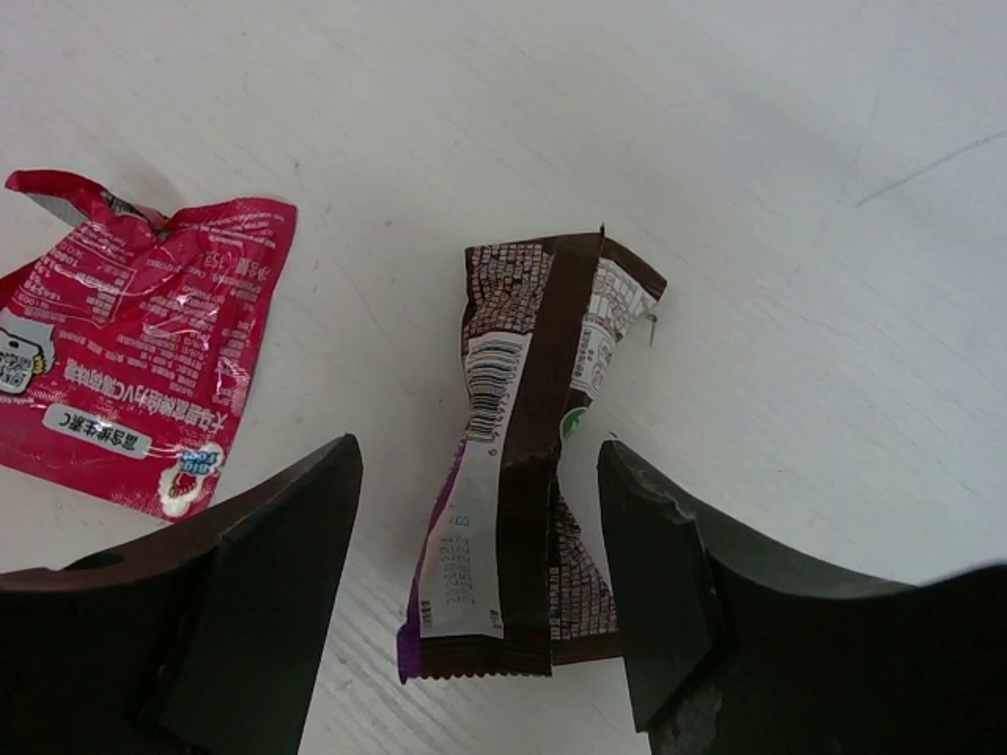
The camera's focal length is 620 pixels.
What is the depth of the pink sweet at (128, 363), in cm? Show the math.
True size ≈ 9.1 cm
Endpoints: (110, 502), (150, 208)
Apparent size = sqrt((150 - 110)^2 + (502 - 208)^2) = 297 px
Distance = focal length * true size / apparent size = 620 * 9.1 / 297 = 19.0 cm
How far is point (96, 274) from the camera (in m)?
0.18
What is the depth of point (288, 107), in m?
0.20
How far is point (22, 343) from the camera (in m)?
0.18
